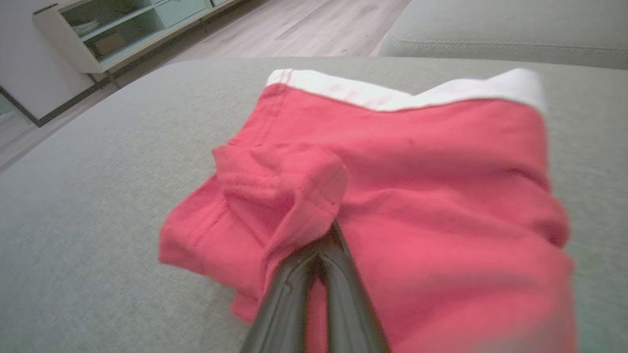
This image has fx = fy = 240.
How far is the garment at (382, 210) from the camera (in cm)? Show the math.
True size: about 15.7 cm
Opposite edges: (172, 210), (564, 210)
Apparent size = 564 - 172 = 392 px
Depth = focal length * true size / apparent size = 240 * 15.7 / 392 = 9.6 cm
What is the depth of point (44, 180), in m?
0.26
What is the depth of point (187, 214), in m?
0.10
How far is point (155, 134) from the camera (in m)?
0.25
